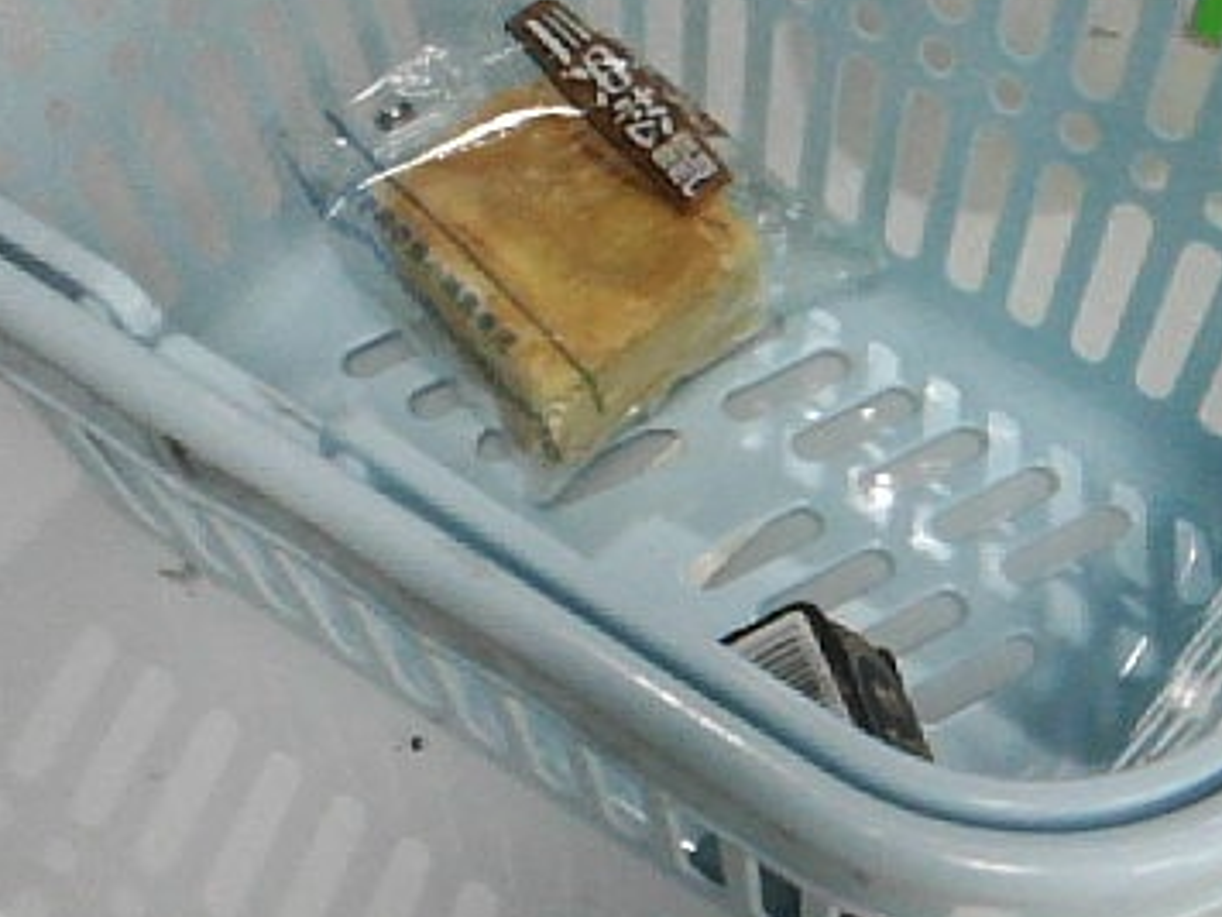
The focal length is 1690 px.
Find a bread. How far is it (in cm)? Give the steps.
Position in the image: (588, 293)
Opposite edges: (477, 117), (672, 383)
Span in pixels = √((672 − 477)² + (383 − 117)²) = 330 px
Real span ≈ 7.9 cm
Depth = focal length × real span / span in pixels = 1690 × 7.9 / 330 = 40.5 cm
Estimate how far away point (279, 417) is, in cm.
23.6
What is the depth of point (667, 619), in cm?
22.1
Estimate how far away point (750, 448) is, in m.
0.446
